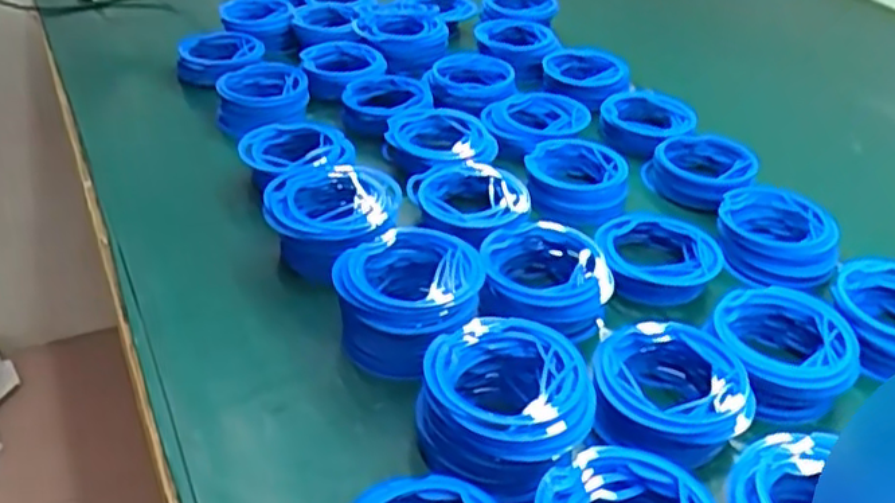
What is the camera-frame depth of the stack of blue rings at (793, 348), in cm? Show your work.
Opposite edges: (709, 329), (852, 329)
Actual span parallel to the image plane ≈ 10.5 cm
Span in the image = 852 - 709 = 143 px
Focal length ≈ 810 px
Distance from the camera = focal length · actual span / span in the image = 810 · 10.5 / 143 = 59.5 cm
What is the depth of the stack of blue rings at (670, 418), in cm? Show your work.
Opposite edges: (596, 397), (754, 398)
Actual span parallel to the image plane ≈ 10.9 cm
Span in the image = √((754 - 596)² + (398 - 397)²) = 158 px
Distance from the camera = focal length · actual span / span in the image = 810 · 10.9 / 158 = 55.9 cm
